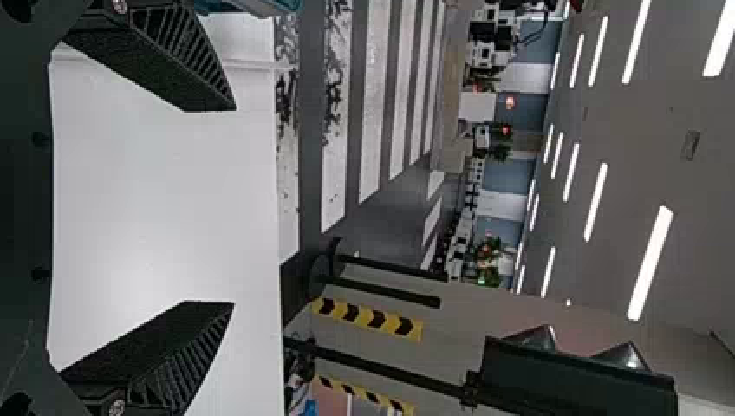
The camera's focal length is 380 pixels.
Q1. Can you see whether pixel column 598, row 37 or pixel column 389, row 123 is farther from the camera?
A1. Probably pixel column 598, row 37.

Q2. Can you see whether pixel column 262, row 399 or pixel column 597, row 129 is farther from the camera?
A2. Probably pixel column 597, row 129.

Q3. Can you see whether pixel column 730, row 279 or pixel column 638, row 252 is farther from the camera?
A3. Probably pixel column 638, row 252.

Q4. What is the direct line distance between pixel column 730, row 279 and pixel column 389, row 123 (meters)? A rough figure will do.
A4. It's about 2.9 meters.

